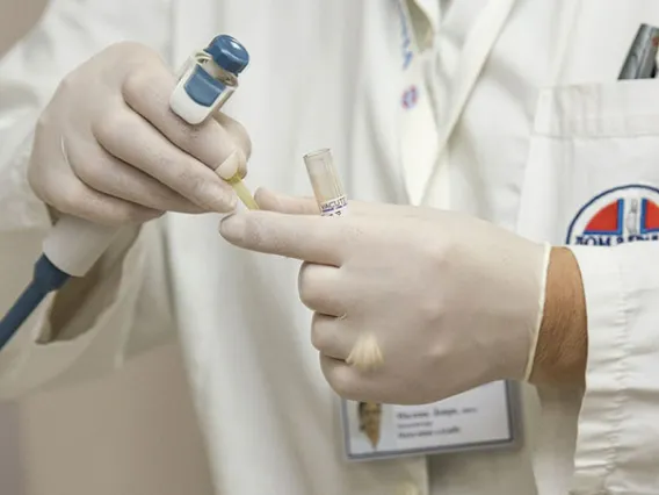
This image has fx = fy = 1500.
How far does the white latex glove at (406, 294) sit from the white pipette grip at (187, 105)?
A: 0.08 m
B: 0.04 m
C: 0.15 m
C
For real, which is bigger: the white pipette grip at (187, 105) or the id badge?
A: the white pipette grip
B: the id badge
A
How about the white latex glove at (406, 294), does it exceed 0.07 m across?
A: Yes
B: No
A
Give the depth of the white latex glove at (406, 294) relative to the camera.
A: 1.29 m
B: 0.76 m
C: 2.21 m
D: 3.77 m
B
